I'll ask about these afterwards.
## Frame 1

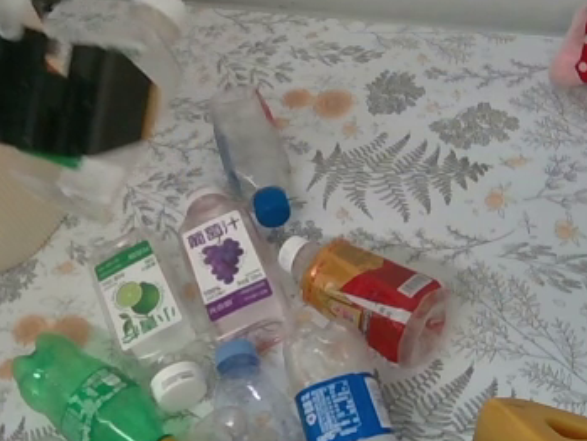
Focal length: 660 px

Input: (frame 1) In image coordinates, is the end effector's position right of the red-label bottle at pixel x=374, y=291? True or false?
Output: false
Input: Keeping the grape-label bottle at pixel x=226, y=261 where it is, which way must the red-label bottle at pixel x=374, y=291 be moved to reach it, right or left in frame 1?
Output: left
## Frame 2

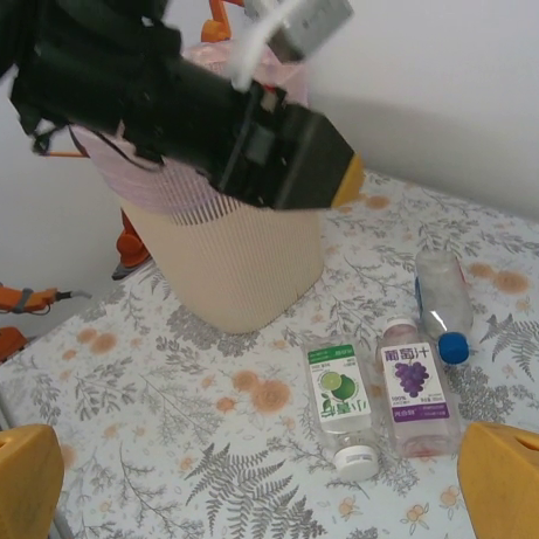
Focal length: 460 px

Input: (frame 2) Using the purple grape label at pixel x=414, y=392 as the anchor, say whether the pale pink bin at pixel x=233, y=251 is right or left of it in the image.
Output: left
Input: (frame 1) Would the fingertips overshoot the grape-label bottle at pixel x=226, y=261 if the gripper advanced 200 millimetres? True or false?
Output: false
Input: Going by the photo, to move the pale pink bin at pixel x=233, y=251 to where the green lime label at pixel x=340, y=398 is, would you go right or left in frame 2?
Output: right
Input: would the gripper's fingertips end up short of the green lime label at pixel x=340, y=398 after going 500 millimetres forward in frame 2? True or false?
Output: false
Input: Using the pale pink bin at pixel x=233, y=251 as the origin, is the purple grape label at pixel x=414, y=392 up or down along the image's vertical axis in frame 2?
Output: down
